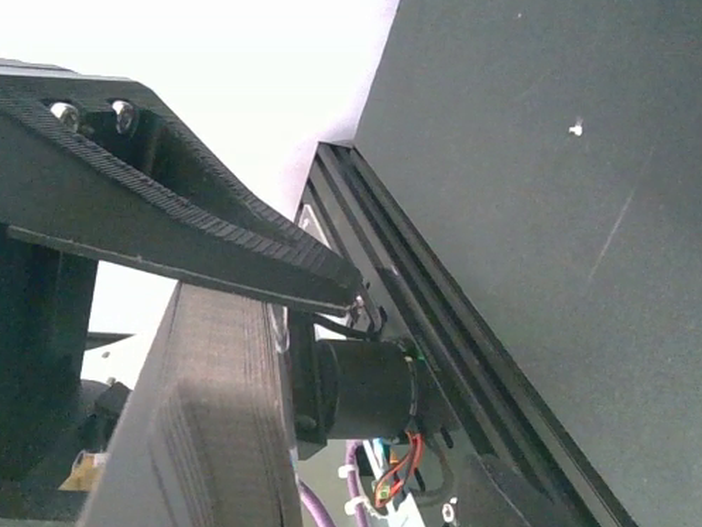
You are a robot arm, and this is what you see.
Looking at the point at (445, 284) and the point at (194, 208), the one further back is the point at (445, 284).
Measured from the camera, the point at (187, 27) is 47.7 cm away.
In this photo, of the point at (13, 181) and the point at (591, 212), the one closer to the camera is the point at (13, 181).
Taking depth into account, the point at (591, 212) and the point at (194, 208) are 20.8 cm apart.
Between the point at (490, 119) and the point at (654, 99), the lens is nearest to the point at (654, 99).
